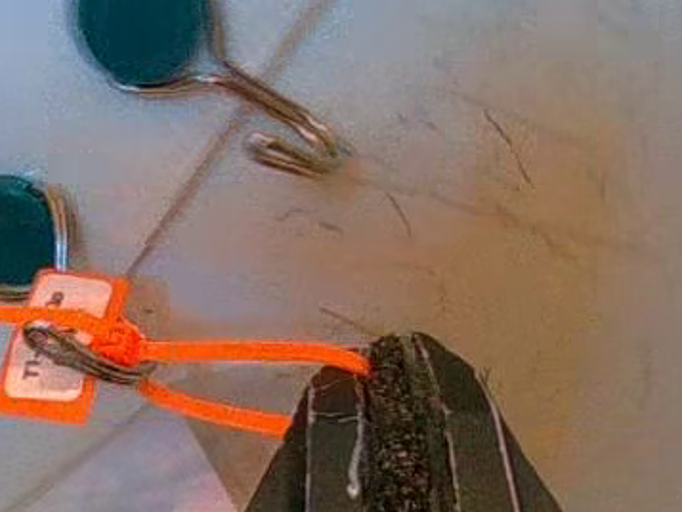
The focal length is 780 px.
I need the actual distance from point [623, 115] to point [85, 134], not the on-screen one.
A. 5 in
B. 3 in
B. 3 in
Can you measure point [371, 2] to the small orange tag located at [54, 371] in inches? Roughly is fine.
3 in
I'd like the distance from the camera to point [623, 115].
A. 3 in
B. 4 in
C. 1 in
B. 4 in
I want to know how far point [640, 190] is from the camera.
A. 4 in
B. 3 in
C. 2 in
A. 4 in
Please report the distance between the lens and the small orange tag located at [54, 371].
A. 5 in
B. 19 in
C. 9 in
A. 5 in
